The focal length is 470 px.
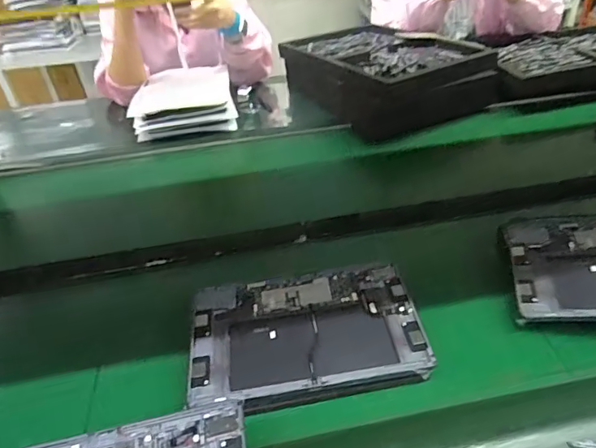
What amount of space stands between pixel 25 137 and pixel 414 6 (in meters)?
0.911

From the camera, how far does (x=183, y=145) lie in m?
1.017

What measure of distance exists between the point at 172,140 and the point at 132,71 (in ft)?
0.732

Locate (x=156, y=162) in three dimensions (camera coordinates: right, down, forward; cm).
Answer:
(-32.9, -14.3, 112.0)

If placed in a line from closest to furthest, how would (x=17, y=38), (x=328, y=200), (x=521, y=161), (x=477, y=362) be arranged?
1. (x=477, y=362)
2. (x=521, y=161)
3. (x=328, y=200)
4. (x=17, y=38)

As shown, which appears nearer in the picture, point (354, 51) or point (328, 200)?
point (354, 51)

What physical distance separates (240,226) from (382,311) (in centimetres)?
74.6

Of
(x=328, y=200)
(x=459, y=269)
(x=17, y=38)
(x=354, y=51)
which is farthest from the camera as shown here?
(x=17, y=38)

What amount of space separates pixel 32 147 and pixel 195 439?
2.851ft

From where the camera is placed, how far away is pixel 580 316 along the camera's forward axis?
48.8cm

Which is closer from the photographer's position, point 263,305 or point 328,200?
point 263,305

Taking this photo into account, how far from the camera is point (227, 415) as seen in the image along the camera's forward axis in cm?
41.3

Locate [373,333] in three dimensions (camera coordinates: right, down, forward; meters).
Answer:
(0.084, 0.122, 0.520)

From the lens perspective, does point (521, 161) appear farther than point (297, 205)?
No

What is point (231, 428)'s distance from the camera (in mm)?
403

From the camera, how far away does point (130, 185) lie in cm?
110.4

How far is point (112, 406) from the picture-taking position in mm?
515

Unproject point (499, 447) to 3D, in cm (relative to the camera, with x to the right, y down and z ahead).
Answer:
(18.7, 20.7, 42.9)

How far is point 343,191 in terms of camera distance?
3.782ft

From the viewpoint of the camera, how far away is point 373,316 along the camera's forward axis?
21.28 inches

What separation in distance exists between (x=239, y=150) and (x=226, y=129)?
142mm

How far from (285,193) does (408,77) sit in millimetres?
439

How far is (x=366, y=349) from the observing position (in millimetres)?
503
